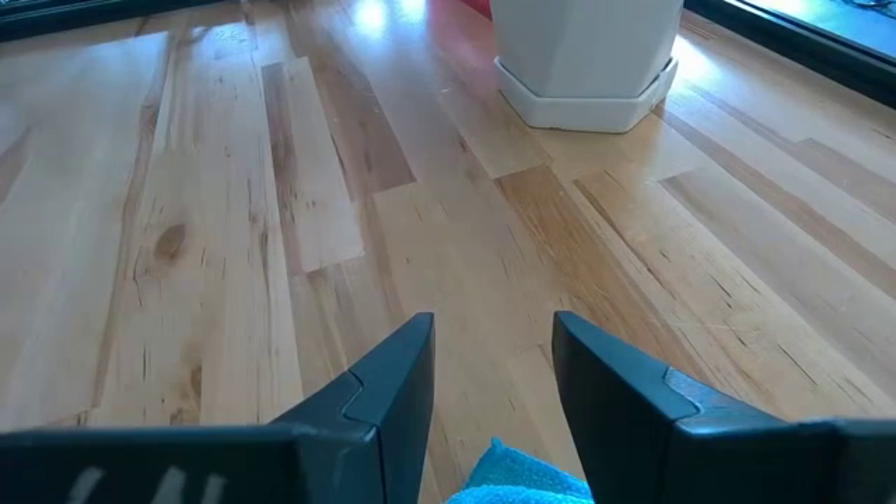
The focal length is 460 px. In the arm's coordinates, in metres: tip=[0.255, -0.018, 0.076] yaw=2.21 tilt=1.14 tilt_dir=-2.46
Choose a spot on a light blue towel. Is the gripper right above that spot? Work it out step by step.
Light blue towel: pixel (517, 480)
Where the gripper would land: (505, 447)
Error right in the picture ≈ 0.003 m
Error up in the picture ≈ -0.011 m
Picture right, in the arm's axes = (cos(yaw), sin(yaw)) = (cos(2.21), sin(2.21)) = (-0.597, 0.803)
Picture up, in the arm's axes = (-sin(yaw), cos(yaw)) = (-0.803, -0.597)
Move = error right · picture right + error up · picture up = 0.003 · (-0.597, 0.803) + (-0.011) · (-0.803, -0.597) = (0.007, 0.009) m
Target = tip + move = (0.255, -0.018) + (0.007, 0.009) = (0.262, -0.009) m
Distance to move = √(0.007² + 0.009²) = 0.011 m
Lined up (within 0.02 m)? 0.011 < 0.02, so yes
